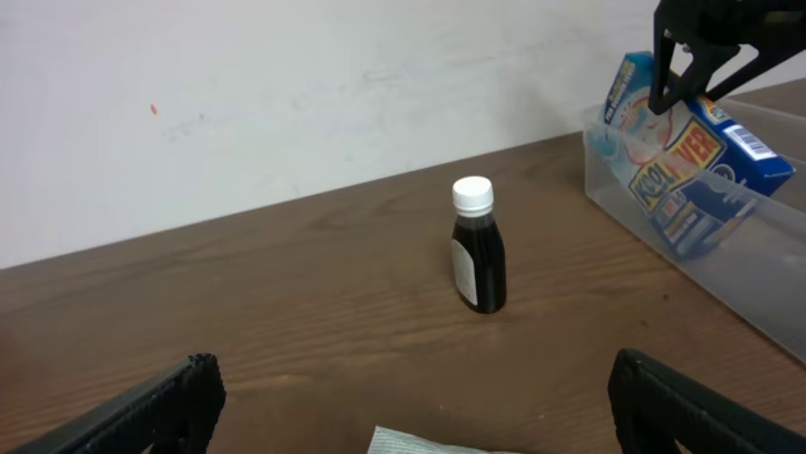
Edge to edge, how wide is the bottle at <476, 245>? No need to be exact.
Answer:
Approximately 0.04m.
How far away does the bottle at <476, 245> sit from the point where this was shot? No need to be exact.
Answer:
I'd say 0.31m.
